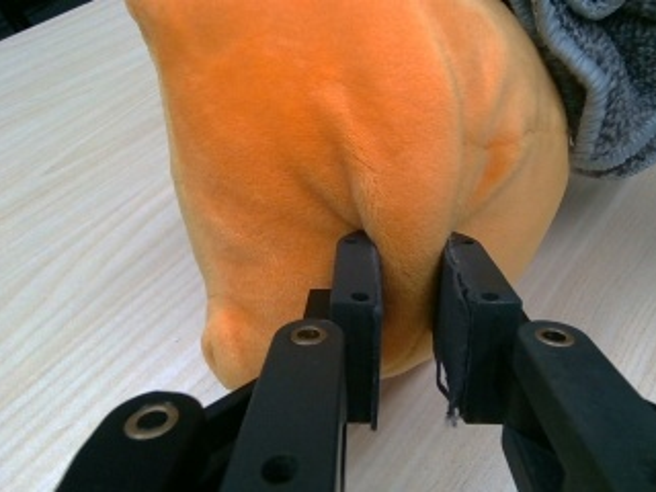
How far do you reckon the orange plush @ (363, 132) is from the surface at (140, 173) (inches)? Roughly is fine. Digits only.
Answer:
7
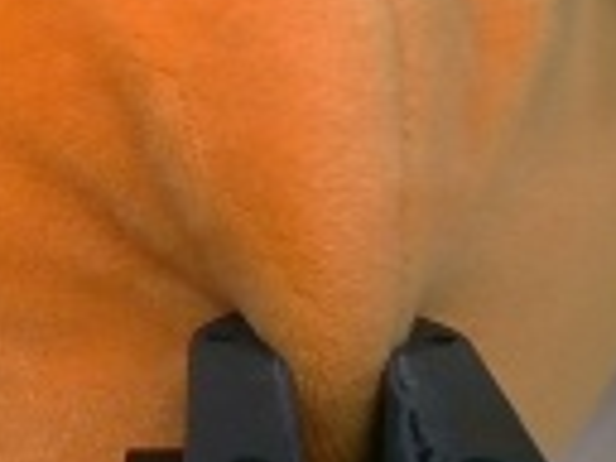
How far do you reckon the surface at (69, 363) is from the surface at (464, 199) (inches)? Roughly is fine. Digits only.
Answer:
2
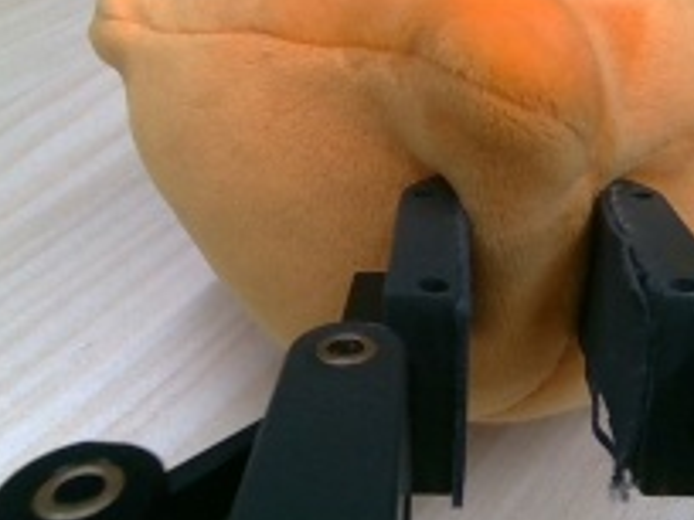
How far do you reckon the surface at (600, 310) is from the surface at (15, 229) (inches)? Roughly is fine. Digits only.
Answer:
6
